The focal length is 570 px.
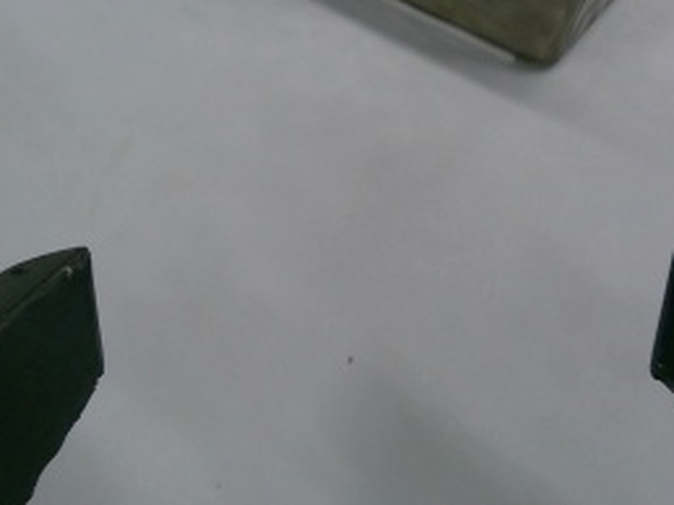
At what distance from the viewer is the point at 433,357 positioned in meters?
0.157

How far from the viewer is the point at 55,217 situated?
0.179m

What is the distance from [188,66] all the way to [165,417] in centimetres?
13.5

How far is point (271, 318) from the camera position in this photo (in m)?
0.162

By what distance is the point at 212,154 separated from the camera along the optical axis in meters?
0.193

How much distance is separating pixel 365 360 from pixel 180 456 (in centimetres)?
5.3

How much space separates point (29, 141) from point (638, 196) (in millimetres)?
208

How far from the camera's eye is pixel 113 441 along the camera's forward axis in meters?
0.144

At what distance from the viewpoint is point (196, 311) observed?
163 millimetres

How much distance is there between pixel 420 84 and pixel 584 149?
63 millimetres

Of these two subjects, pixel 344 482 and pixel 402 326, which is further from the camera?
pixel 402 326

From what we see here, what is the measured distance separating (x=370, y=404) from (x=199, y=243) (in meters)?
0.071

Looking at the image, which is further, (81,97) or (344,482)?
(81,97)

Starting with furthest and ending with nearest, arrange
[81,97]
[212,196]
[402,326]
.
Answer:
[81,97], [212,196], [402,326]

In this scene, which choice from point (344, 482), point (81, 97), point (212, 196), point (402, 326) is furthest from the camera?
point (81, 97)

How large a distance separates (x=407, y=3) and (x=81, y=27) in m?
0.135

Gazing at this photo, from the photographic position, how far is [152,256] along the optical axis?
0.172 m

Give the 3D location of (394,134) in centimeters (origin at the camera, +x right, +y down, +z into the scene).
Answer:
(2.0, -4.2, 19.8)

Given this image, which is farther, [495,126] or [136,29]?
[136,29]

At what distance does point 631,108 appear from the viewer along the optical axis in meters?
0.206

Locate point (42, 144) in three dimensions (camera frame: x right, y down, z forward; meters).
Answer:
(-0.104, -0.038, 0.195)

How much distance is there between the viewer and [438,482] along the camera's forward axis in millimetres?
141

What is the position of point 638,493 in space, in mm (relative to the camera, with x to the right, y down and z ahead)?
(73, 58, 140)
